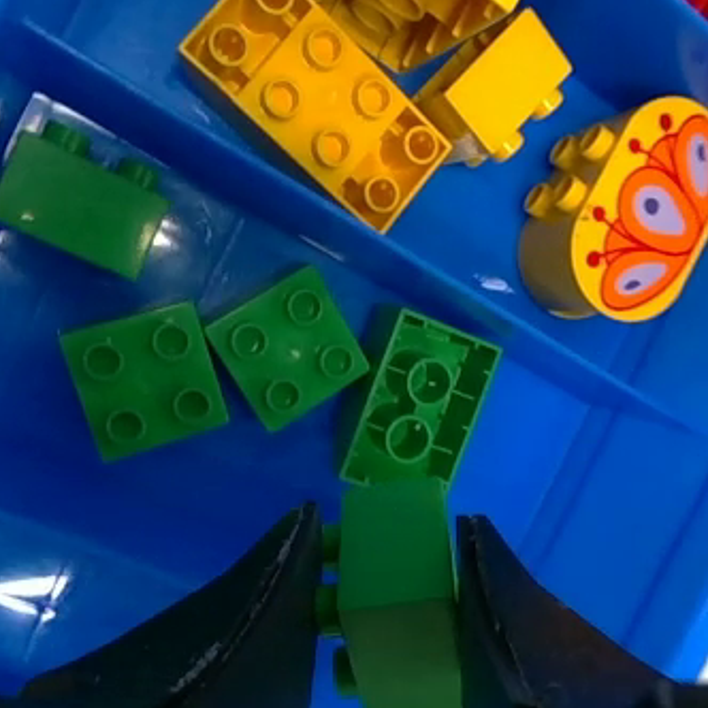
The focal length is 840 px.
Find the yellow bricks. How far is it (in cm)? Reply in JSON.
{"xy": [310, 71], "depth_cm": 19.7}
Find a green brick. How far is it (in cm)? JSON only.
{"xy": [395, 615], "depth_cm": 12.9}
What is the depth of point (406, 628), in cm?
13.1
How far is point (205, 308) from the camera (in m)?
0.21
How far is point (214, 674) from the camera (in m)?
0.08
